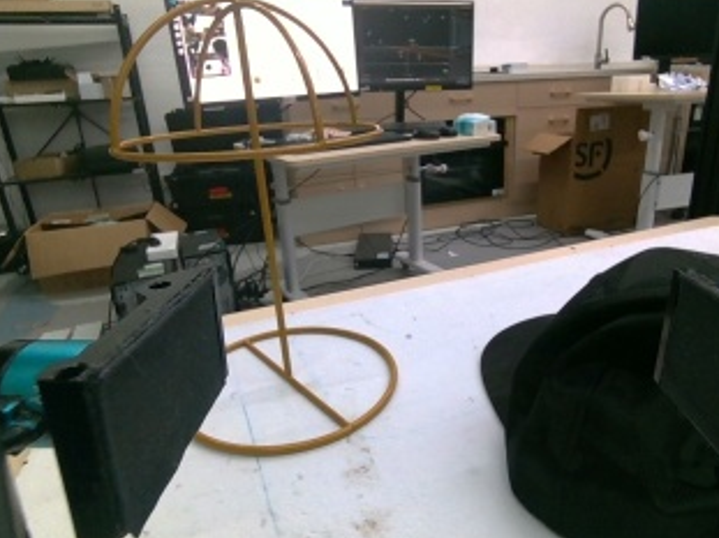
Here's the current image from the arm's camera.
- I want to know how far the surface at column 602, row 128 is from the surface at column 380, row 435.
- 2.56 m
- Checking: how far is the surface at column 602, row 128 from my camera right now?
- 2.42 m
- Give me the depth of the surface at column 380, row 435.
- 0.31 m
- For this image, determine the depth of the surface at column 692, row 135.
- 2.99 m
